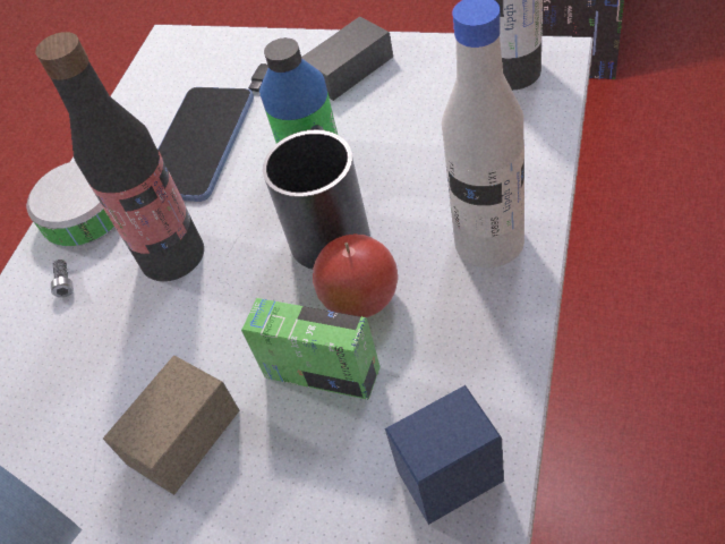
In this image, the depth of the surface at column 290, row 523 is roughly 57.7 centimetres.
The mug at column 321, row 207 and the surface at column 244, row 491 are 22.2 centimetres apart.
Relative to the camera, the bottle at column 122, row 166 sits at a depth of 62.3 centimetres.
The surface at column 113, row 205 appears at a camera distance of 65.4 centimetres.
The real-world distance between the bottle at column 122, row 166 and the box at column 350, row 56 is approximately 30.1 centimetres.
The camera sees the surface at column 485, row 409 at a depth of 60.5 centimetres.
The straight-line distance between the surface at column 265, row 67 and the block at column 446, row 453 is 51.9 centimetres.
